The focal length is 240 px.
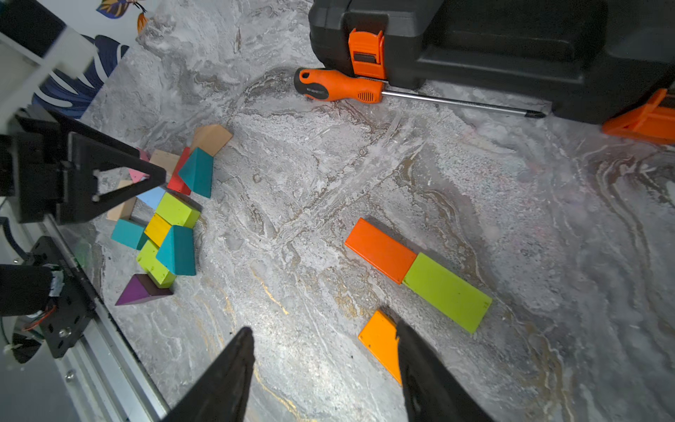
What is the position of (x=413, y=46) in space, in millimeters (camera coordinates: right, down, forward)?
(76, -131, 207)

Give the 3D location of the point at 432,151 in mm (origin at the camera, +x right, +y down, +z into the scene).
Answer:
(107, -52, 240)

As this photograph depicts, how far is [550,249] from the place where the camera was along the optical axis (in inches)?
7.43

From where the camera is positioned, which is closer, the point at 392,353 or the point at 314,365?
the point at 392,353

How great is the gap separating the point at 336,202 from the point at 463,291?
0.138 meters

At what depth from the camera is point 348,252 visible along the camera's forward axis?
0.238 meters

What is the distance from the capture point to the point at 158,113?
1.301 ft

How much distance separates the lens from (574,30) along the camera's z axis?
17.9 centimetres

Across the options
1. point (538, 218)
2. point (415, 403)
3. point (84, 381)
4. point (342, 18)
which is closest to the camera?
point (415, 403)

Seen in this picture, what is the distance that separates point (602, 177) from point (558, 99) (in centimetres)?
6.9

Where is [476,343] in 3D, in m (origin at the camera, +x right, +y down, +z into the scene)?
(0.119, 0.102, 0.187)

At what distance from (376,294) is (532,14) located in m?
0.248

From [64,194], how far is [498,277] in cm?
35.5

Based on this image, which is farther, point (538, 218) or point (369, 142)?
point (369, 142)

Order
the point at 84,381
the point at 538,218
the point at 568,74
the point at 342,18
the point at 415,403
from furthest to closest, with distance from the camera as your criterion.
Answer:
the point at 84,381 > the point at 342,18 > the point at 538,218 > the point at 568,74 > the point at 415,403

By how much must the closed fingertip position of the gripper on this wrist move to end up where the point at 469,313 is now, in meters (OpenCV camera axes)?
(0.109, 0.026, 0.086)

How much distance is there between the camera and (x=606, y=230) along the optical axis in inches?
7.15

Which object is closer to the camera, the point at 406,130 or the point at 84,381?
the point at 406,130

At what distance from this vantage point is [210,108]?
360 mm

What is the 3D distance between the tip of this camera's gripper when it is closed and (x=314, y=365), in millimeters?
152

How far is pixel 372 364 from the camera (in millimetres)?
204

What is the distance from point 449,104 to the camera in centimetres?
24.5

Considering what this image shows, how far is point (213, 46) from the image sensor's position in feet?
1.322

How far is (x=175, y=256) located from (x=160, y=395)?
142mm

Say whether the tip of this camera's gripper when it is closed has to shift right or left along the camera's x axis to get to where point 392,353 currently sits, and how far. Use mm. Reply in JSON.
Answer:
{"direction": "right", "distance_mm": 52}

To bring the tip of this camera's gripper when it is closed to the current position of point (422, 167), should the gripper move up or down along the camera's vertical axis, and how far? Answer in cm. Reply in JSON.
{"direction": "up", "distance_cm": 8.7}

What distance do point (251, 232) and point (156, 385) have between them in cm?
19.0
